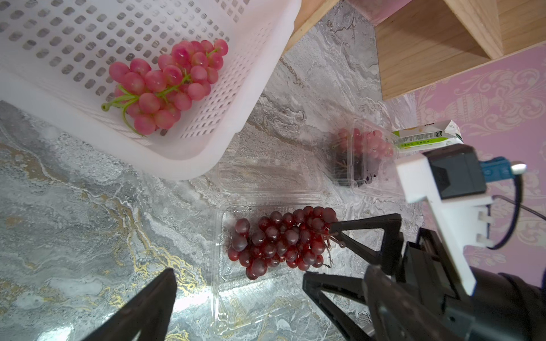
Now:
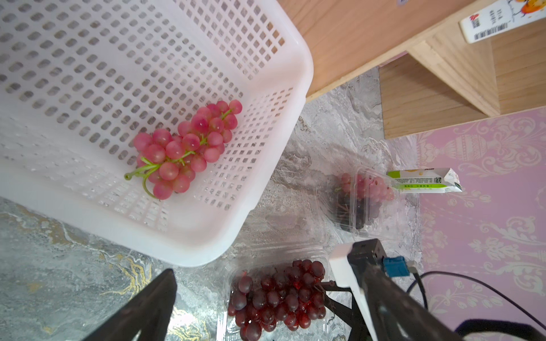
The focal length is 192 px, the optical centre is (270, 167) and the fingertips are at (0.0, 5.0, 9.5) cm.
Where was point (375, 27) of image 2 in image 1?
out of view
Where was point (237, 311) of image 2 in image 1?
[239, 252]
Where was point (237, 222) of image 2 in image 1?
[222, 141]
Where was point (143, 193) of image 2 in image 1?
[123, 125]
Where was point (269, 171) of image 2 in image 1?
[255, 95]
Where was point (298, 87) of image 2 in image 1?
[283, 15]
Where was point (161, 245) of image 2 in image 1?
[142, 157]
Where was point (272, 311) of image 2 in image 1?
[272, 245]
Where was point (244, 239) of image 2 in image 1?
[237, 189]
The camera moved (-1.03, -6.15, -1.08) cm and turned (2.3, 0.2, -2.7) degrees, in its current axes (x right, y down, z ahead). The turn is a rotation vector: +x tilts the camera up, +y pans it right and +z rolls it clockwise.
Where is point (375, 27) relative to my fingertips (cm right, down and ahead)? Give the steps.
Match in image 1: out of view, so can't triangulate
Depth by eye ≈ 18.4 cm
Right of the camera ≈ 10.1 cm
Down from the camera ≈ -12.6 cm
From the fingertips = (right, down, depth) - fingertips = (10.1, -12.6, 18.4) - (0.0, 5.0, 9.5) = (10.1, -17.6, 8.9) cm
If I closed now, would that point be between the fingertips? no
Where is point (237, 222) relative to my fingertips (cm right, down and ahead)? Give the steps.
Match in image 1: (222, 141)
Lens distortion: small
Without the rotation = (222, 141) rotated by (-2.3, -0.2, 2.7) degrees = (223, 147)
Disparity in y = 147 - 222 = -75 px
Pixels from centre = 147 - 167 = -20 px
Depth = (focal length * move down - pixels from centre * move ahead) / disparity = (192 * (-6.15) - (-20) * (-1.08)) / (-75) = (-1180.8 - 21.6) / (-75) = -1202.4 / (-75) = 16.0 cm
Right of the camera ≈ -2.8 cm
Down from the camera ≈ 4.3 cm
From the fingertips = (right, down, depth) - fingertips = (-2.8, 4.3, 16.0) - (0.0, 5.0, 9.5) = (-2.8, -0.7, 6.5) cm
If I closed now, would that point be between the fingertips? no
